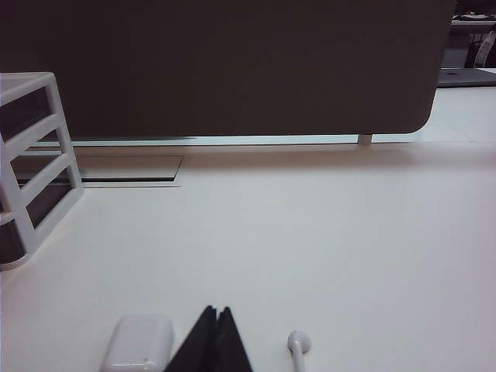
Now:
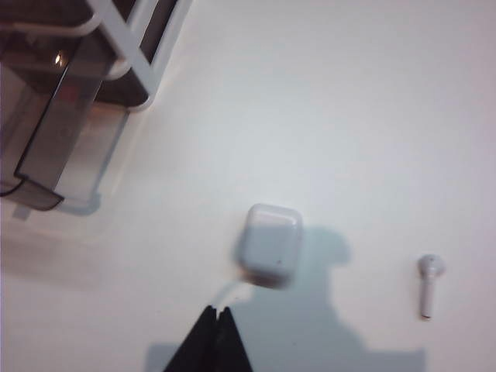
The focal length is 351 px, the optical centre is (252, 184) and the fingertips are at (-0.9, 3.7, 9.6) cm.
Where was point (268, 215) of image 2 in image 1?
[136, 319]
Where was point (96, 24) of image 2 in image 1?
out of view
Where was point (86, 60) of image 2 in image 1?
out of view
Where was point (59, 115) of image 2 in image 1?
out of view
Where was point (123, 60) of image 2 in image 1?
[7, 212]
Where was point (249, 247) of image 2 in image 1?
[113, 351]
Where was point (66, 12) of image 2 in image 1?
out of view
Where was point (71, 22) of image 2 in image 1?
out of view
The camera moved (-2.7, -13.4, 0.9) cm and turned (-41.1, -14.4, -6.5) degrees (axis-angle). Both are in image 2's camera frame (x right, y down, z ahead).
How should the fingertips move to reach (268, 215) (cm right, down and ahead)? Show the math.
Same point in image 1: (136, 319)
Lens distortion: small
Without the rotation = (136, 319) rotated by (41.1, 14.4, 6.5) degrees = (232, 46)
Disparity in y = 46 - 215 = -169 px
Pixels from centre = 46 - 184 = -138 px
Depth = (focal length * move down - pixels from centre * move ahead) / disparity = (351 * (-13.4) - (-138) * 0.9) / (-169) = (-4703.4 - (-124.2)) / (-169) = -4579.2 / (-169) = 27.1 cm
Right of the camera = (x - centre x) * depth / focal length = (268 - 252) * 27.1 / 351 = 1.2 cm
Down from the camera = (y - centre y) * depth / focal length = (215 - 184) * 27.1 / 351 = 2.4 cm
From the fingertips = (right, down, depth) - fingertips = (1.2, 2.4, 27.1) - (-0.9, 3.7, 9.6) = (2.1, -1.3, 17.5) cm
Between the fingers? no
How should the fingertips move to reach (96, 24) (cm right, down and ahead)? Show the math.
Same point in image 1: out of view, so can't triangulate
Depth by eye ≈ 25.5 cm
Right of the camera = (x - centre x) * depth / focal length = (96 - 252) * 25.5 / 351 = -11.3 cm
Down from the camera = (y - centre y) * depth / focal length = (24 - 184) * 25.5 / 351 = -11.6 cm
From the fingertips = (right, down, depth) - fingertips = (-11.3, -11.6, 25.5) - (-0.9, 3.7, 9.6) = (-10.4, -15.3, 15.9) cm
Between the fingers? no
